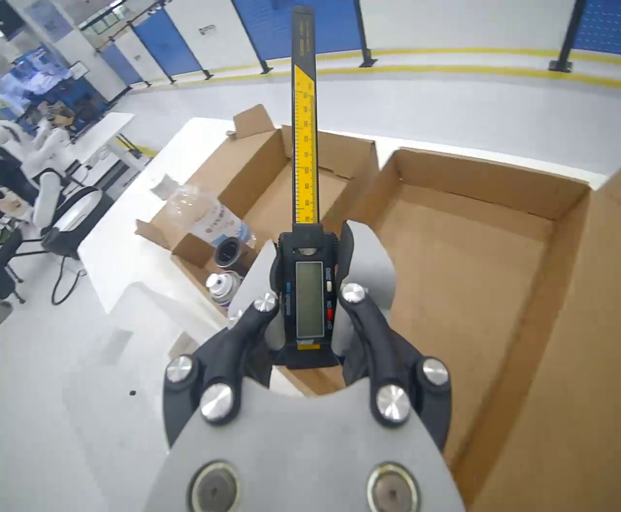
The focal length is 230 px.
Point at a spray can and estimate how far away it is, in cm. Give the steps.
Pixel: (223, 285)
Edge pixels: (214, 301), (229, 270)
Apparent size = sqrt((229 - 214)**2 + (301 - 270)**2) = 34 px
Actual size ~ 4.0 cm
Distance from the camera = focal length * actual size / apparent size = 230 * 4.0 / 34 = 27.1 cm
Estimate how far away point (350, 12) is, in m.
1.864
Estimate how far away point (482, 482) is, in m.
0.149
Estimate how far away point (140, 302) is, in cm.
36.5
